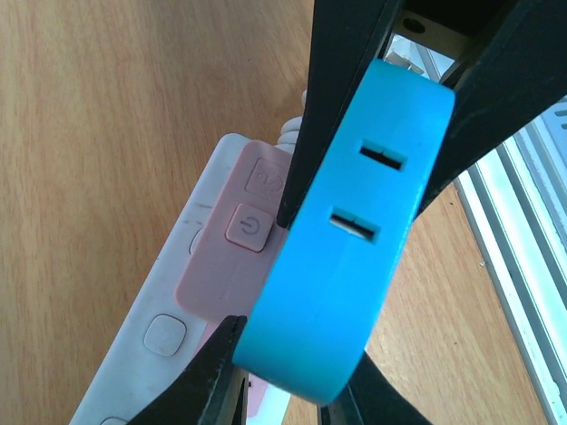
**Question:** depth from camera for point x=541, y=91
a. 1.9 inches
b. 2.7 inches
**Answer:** b

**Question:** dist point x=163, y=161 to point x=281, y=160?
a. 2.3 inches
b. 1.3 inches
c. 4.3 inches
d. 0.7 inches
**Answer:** c

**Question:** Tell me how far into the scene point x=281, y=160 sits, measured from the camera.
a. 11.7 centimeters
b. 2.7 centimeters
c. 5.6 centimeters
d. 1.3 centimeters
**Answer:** a

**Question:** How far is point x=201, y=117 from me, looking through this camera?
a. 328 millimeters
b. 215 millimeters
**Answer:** b

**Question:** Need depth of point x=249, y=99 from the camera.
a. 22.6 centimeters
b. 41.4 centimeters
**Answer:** a

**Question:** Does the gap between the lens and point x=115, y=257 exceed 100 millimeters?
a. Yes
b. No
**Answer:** a

